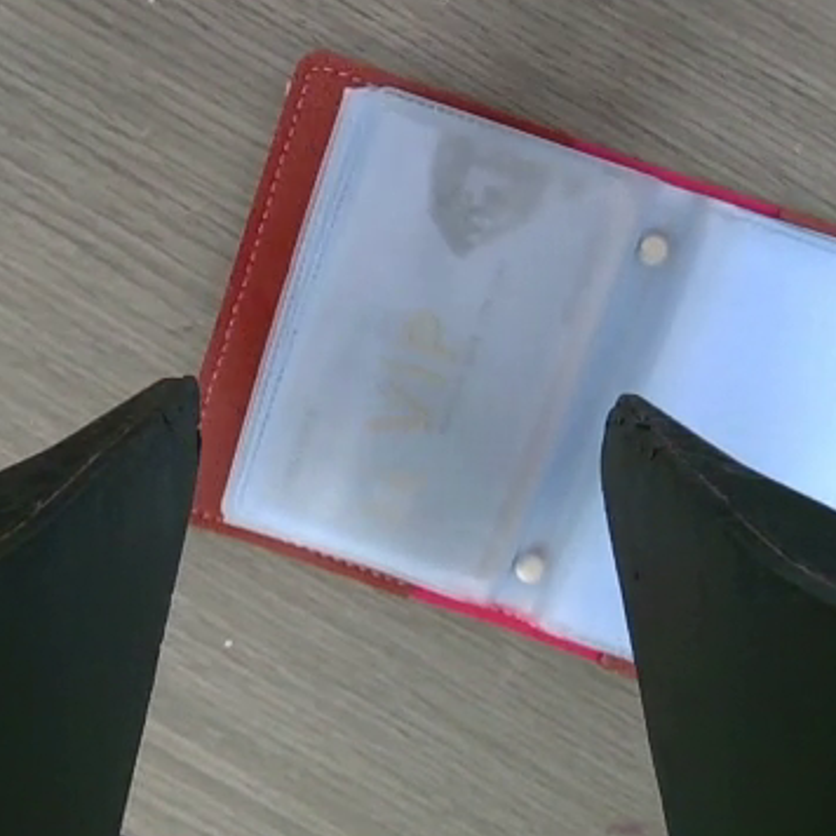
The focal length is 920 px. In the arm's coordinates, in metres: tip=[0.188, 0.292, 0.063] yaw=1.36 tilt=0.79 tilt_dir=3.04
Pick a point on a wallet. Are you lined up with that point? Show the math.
Wallet: pixel (463, 278)
Where the gripper would land if lowered vertically: (420, 371)
Error right in the image ~ 0.009 m
Error up in the image ~ 0.019 m
Image right, in the arm's axes = (cos(yaw), sin(yaw)) = (cos(1.36), sin(1.36)) = (0.209, 0.978)
Image up, in the arm's axes = (-sin(yaw), cos(yaw)) = (-0.978, 0.209)
Move = error right * image right + error up * image up = 0.009 * (0.209, 0.978) + 0.019 * (-0.978, 0.209) = (-0.017, 0.013) m
Goal = tip + move = (0.188, 0.292) + (-0.017, 0.013) = (0.171, 0.305) m
Length of the move = sqrt((-0.017)**2 + 0.013**2) = 0.021 m
Lined up (within 0.02 m)? 0.021 >= 0.02, so no
